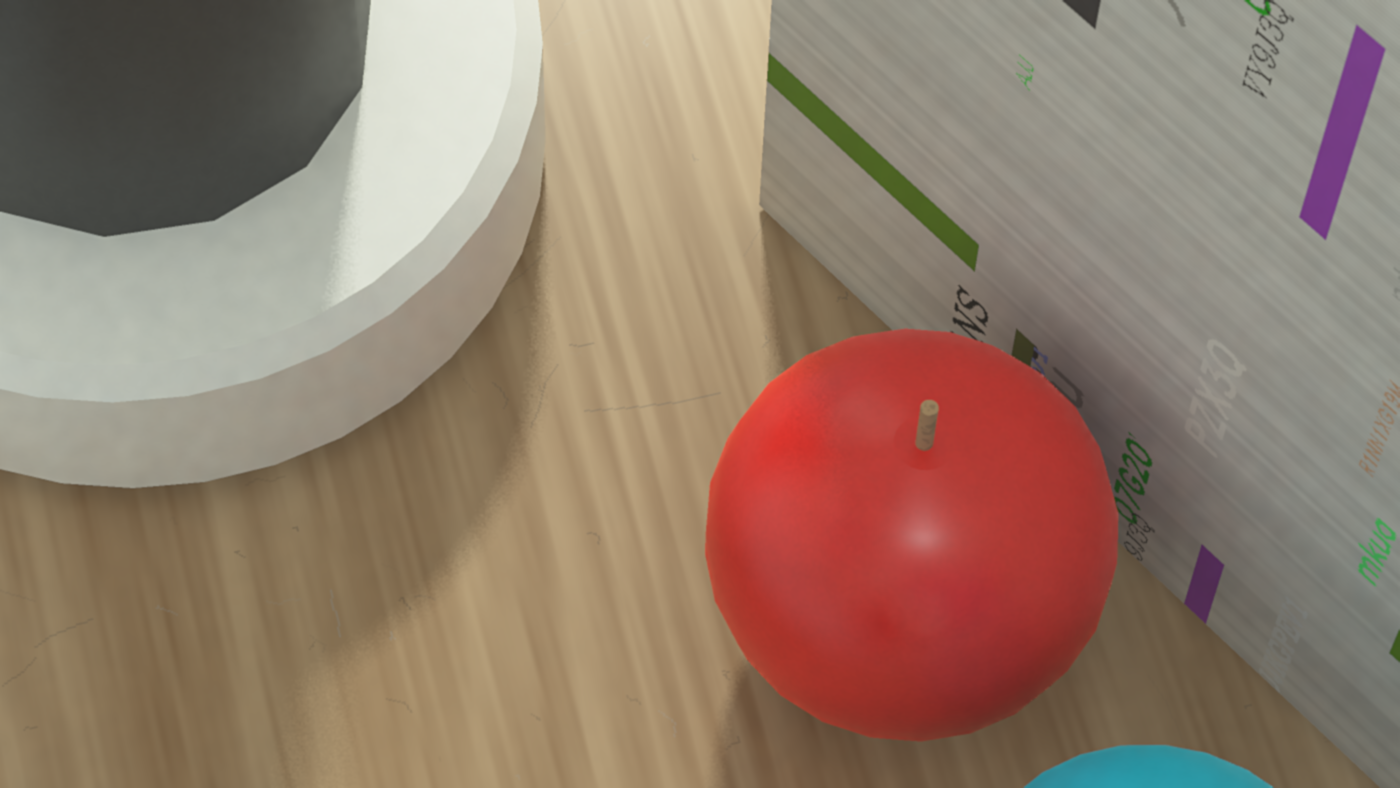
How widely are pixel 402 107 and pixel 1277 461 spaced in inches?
5.79

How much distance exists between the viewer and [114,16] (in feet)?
1.689

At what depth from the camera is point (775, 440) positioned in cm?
53.1

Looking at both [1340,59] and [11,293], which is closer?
[1340,59]

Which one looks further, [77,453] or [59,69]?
[77,453]

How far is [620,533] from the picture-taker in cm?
57.9

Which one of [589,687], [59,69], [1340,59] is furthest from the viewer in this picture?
[589,687]

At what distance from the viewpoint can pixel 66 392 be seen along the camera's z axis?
1.813 ft

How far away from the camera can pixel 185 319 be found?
21.87 inches

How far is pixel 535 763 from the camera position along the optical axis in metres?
0.559

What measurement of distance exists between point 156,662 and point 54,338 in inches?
2.06

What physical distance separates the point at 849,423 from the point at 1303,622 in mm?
75

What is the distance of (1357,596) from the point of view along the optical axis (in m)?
0.527

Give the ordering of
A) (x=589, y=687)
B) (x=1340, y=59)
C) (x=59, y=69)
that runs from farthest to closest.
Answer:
(x=589, y=687) > (x=59, y=69) > (x=1340, y=59)

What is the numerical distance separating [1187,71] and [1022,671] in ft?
0.322

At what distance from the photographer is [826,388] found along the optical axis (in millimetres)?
533

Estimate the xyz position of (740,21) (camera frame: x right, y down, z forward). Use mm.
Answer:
(7, -62, 626)

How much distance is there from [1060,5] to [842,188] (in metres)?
0.093

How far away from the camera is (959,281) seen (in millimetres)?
566

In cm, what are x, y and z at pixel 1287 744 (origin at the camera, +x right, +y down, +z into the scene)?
(8.8, 5.3, 56.3)

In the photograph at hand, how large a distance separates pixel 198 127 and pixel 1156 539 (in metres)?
0.156

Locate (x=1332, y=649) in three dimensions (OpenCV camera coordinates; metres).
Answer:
(0.092, 0.037, 0.544)

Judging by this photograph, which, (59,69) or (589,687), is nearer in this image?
(59,69)
